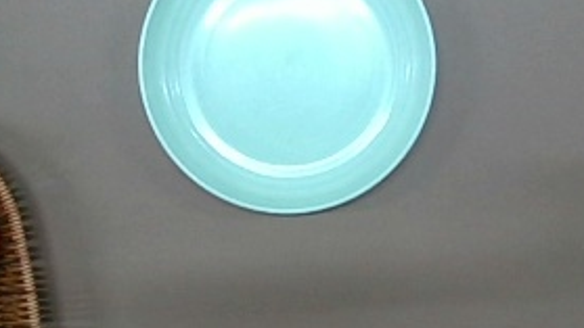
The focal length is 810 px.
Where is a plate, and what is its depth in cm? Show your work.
Pixel: (289, 44)
Opposite edges: (141, 63), (434, 63)
Size in pixels = 434 − 141 = 293 px
True size ≈ 19.6 cm
Distance = focal length × true size ÷ size in pixels = 810 × 19.6 ÷ 293 = 54.2 cm
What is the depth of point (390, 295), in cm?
57.6
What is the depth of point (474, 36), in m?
0.557
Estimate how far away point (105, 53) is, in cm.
56.5
